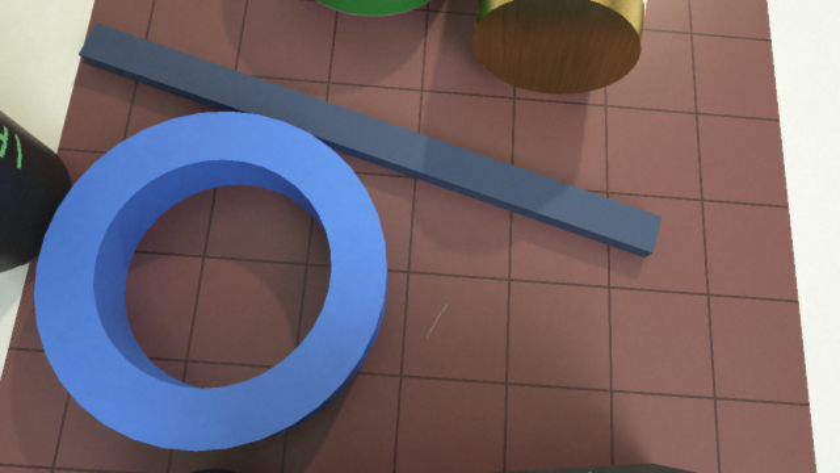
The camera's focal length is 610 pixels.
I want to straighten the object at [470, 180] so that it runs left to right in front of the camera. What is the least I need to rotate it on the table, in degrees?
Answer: 19°
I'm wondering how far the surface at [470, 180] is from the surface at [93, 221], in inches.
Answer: 5.1 in
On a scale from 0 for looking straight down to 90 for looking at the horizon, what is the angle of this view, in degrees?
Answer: 16°
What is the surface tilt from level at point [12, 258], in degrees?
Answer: 90°
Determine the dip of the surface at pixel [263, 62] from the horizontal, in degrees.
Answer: 0°
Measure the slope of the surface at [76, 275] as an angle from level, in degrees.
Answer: 0°
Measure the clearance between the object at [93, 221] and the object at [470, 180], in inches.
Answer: 0.2 in
